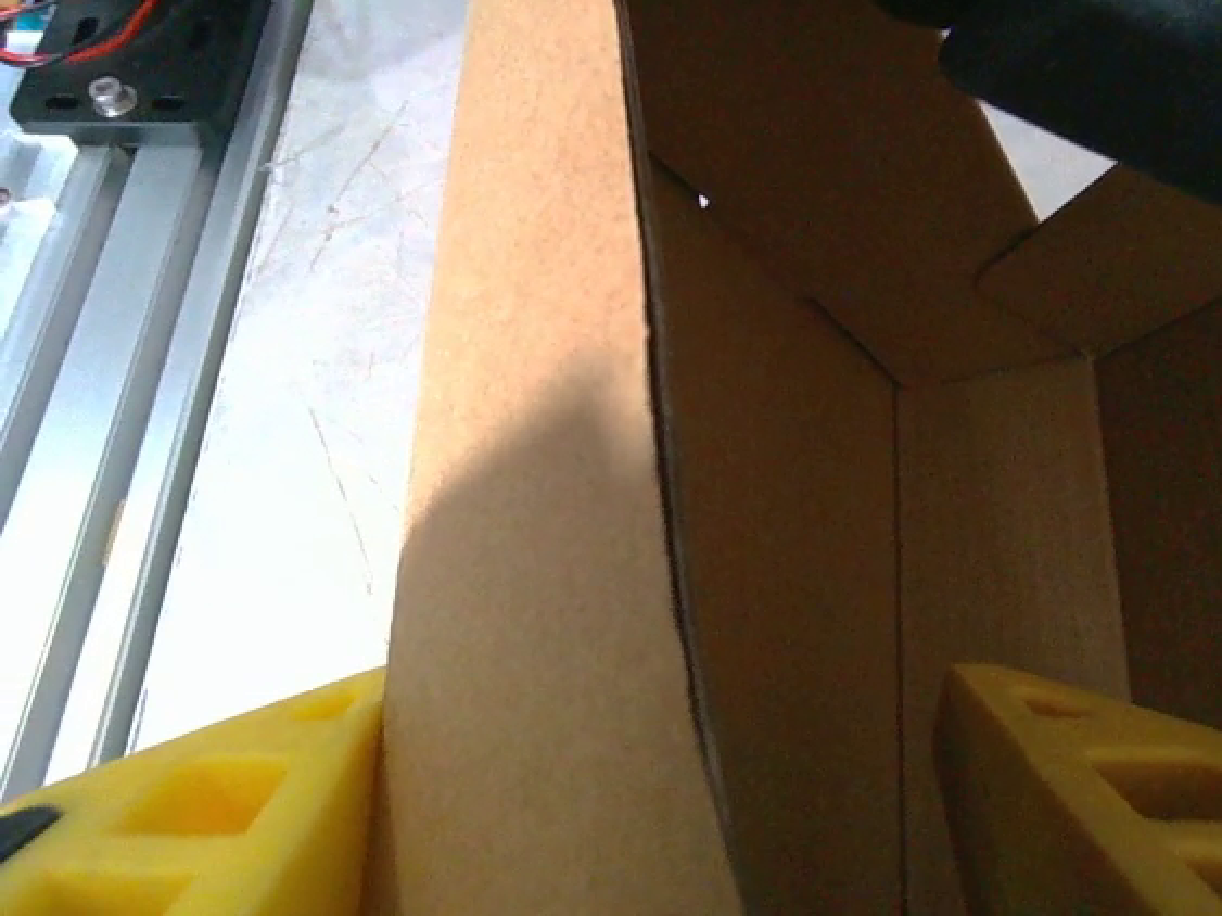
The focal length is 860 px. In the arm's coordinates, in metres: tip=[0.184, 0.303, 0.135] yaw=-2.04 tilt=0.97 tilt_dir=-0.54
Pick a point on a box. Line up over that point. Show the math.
Box: pixel (797, 428)
Where the gripper would land: (698, 719)
Gap right in the picture ≈ 0.029 m
Gap up in the picture ≈ 0.069 m
Picture right, in the arm's axes = (cos(yaw), sin(yaw)) = (cos(-2.04), sin(-2.04)) = (-0.452, -0.892)
Picture up, in the arm's axes = (-sin(yaw), cos(yaw)) = (0.892, -0.452)
Move = gap right · picture right + gap up · picture up = 0.029 · (-0.452, -0.892) + 0.069 · (0.892, -0.452) = (0.048, -0.057) m
New position = tip + move = (0.184, 0.303) + (0.048, -0.057) = (0.232, 0.246) m
Length of the move = √(0.048² + (-0.057)²) = 0.075 m
Already lined up (within 0.02 m)? 0.075 ≥ 0.02, so no
